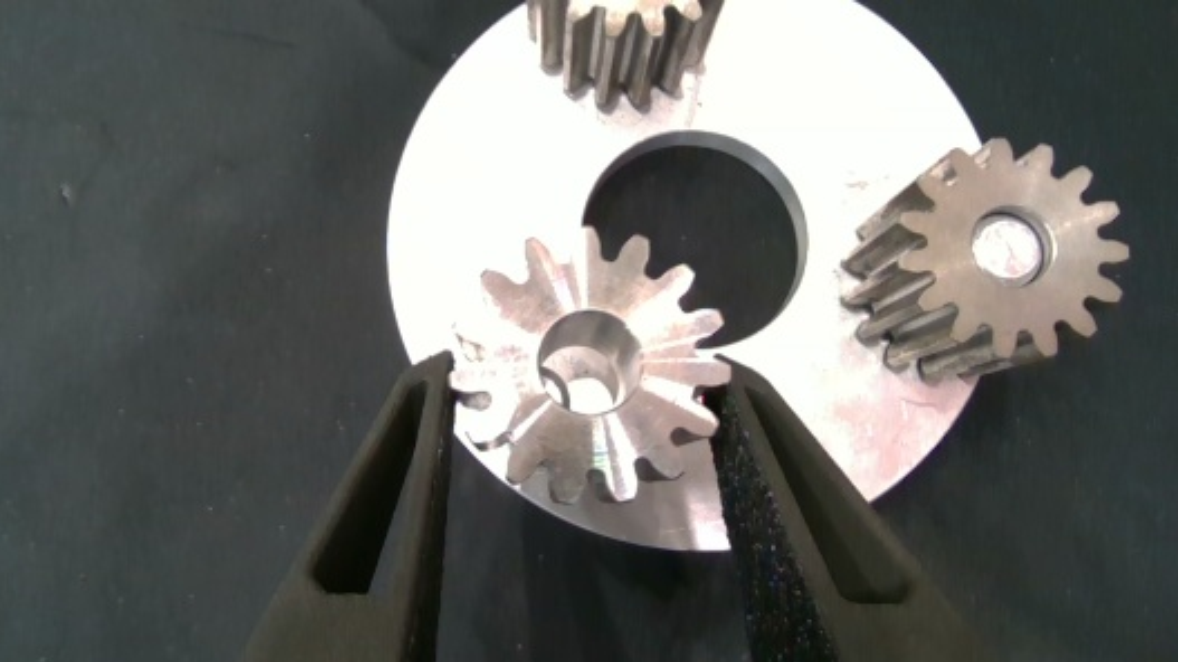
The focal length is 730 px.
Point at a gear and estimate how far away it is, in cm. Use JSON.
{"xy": [982, 253], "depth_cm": 13.8}
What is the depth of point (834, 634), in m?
0.073
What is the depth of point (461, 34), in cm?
17.9
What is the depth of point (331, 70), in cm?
17.8
